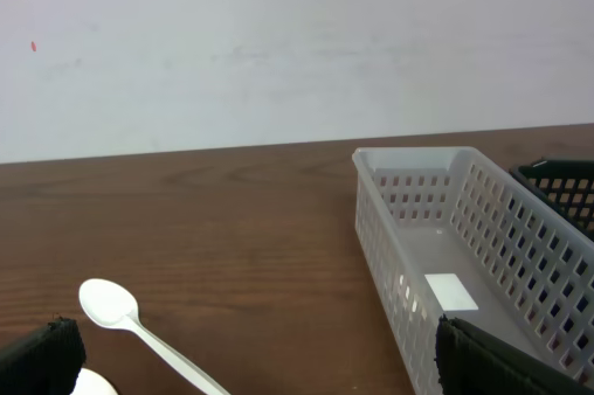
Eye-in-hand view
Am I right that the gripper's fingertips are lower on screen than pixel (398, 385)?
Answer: No.
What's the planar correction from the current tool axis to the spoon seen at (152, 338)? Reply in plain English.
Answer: The alignment correction needed for the spoon seen at (152, 338) in the end effector's frame is 7.8 cm left and 14.9 cm down.
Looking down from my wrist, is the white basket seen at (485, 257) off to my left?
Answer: no
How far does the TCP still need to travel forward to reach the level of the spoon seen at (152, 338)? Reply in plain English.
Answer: The axial distance from the jaws to the spoon seen at (152, 338) is 14.6 cm.
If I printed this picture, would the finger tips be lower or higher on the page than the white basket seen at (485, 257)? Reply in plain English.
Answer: The finger tips are lower in the picture.
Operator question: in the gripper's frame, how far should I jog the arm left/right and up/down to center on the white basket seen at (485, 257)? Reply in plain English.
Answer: To line the gripper up with the white basket seen at (485, 257) in its own frame, it should move 21.4 cm right and 12.4 cm down.
